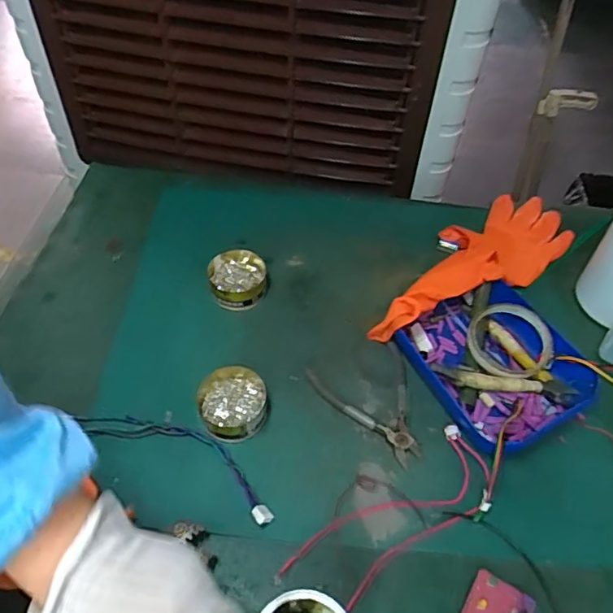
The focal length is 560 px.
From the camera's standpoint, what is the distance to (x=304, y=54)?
811 mm

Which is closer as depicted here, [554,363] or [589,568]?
[589,568]

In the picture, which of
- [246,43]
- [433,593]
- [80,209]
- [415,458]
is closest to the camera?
[433,593]

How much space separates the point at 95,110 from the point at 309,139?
1.210ft

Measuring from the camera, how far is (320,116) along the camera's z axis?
0.877 meters

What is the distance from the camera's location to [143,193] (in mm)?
745

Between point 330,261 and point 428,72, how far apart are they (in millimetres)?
342

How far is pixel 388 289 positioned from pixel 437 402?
160 mm

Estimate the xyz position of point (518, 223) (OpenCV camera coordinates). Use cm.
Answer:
(28.7, -11.3, 75.7)

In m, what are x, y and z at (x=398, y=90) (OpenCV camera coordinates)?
(0.137, -0.320, 0.827)

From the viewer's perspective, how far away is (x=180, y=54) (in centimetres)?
83.9

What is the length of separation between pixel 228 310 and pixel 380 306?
176 millimetres

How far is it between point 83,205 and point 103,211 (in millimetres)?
30

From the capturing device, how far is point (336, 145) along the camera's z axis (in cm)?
91.2

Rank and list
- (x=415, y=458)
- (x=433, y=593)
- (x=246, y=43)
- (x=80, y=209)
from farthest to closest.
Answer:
(x=246, y=43)
(x=80, y=209)
(x=415, y=458)
(x=433, y=593)

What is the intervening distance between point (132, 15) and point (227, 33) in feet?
0.455

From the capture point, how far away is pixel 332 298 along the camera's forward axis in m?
0.656

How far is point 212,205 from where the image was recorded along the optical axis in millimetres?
744

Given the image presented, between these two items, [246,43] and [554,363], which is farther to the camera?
[246,43]

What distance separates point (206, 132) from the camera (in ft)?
3.049

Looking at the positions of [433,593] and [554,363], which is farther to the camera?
[554,363]

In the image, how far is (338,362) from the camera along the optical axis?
59.1 centimetres

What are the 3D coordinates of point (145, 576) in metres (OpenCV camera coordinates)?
(-0.092, 0.153, 0.318)
